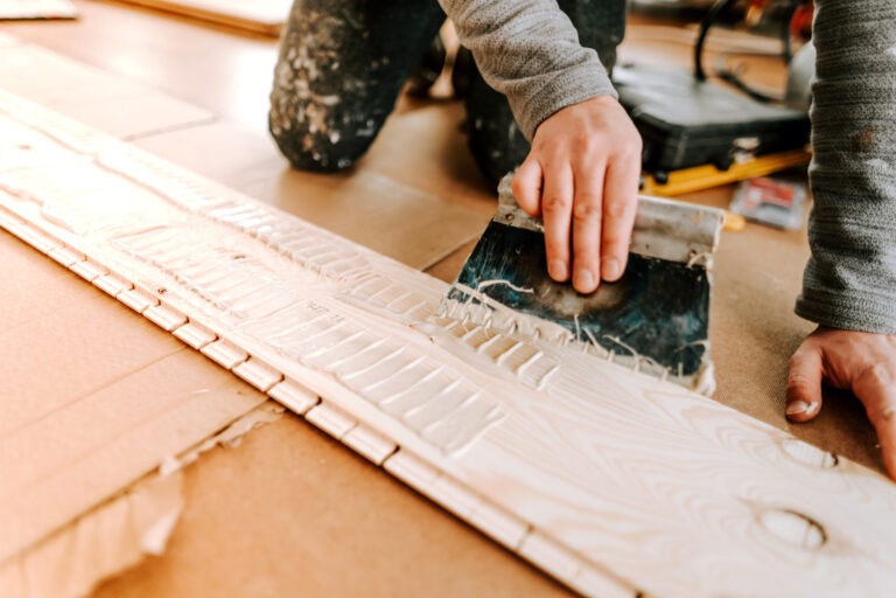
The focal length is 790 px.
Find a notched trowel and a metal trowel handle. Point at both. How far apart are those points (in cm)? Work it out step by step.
Notched trowel: pixel (614, 311), depth ≈ 63.5 cm
Metal trowel handle: pixel (649, 226), depth ≈ 62.9 cm
Gap in the image plane ≈ 7.3 cm
Depth gap = 63.5 - 62.9 = 0.6 cm
Total distance = √(gap in the image plane² + depth gap²) = √(7.3² + 0.6²) = 7.3 cm
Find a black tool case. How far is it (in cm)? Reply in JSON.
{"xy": [701, 120], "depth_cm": 106.5}
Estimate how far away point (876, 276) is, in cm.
67.4
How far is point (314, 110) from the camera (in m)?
0.975
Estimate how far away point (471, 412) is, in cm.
59.8
